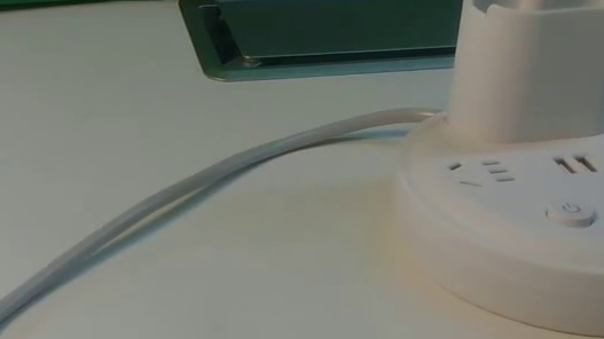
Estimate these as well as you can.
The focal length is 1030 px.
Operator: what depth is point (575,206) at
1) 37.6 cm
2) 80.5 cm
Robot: 1)
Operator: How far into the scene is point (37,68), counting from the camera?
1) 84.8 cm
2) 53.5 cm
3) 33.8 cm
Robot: 2)
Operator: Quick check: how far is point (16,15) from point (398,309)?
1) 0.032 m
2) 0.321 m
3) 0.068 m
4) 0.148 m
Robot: 2)
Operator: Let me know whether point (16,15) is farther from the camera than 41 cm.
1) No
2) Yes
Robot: 2)
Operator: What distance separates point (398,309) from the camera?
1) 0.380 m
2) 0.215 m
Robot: 1)
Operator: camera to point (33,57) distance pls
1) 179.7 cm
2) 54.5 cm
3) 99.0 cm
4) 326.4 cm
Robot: 2)
